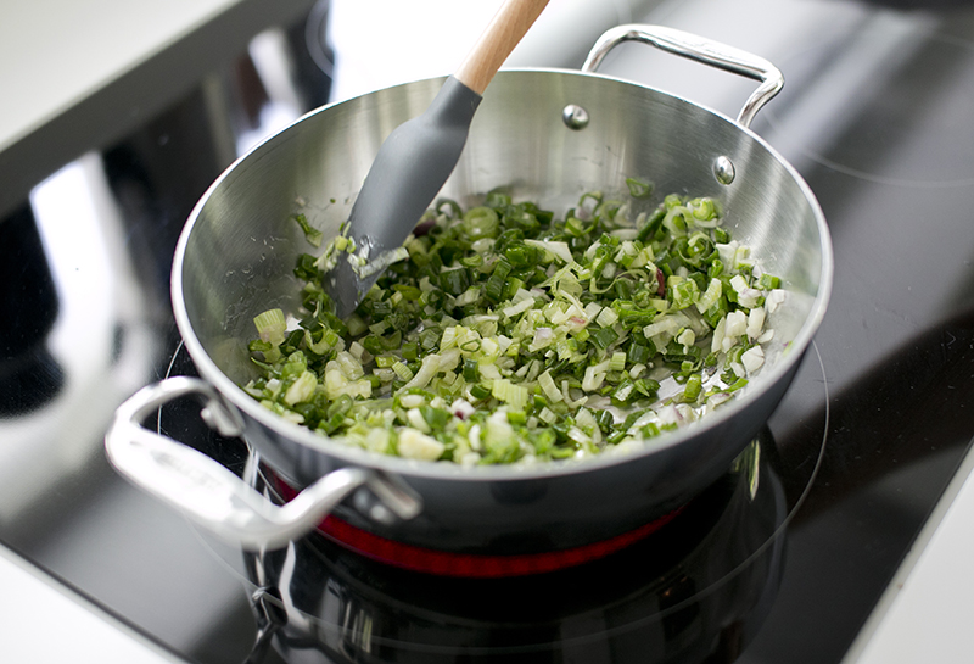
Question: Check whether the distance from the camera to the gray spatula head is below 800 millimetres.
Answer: Yes

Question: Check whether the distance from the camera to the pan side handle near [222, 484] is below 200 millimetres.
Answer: No

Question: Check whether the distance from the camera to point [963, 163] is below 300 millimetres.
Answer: No

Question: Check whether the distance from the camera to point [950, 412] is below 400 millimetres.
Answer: No

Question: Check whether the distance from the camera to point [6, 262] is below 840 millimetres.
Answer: Yes

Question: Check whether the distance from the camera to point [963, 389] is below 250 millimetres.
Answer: No

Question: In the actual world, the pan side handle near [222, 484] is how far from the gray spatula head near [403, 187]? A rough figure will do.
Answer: Just about 187 millimetres.

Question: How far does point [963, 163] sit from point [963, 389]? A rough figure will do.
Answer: Looks like 160 millimetres.

